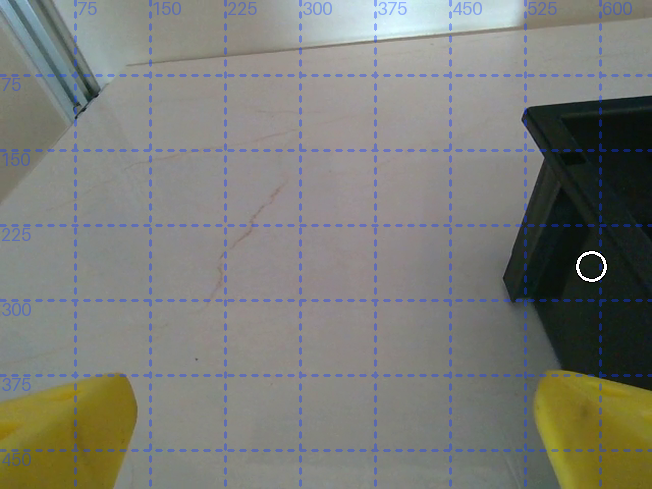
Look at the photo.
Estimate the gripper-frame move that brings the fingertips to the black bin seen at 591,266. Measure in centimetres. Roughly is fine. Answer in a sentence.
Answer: My fingers reach the black bin seen at 591,266 once I move 8 centimeters to the right, 1 centimeter up and 4 centimeters forward.
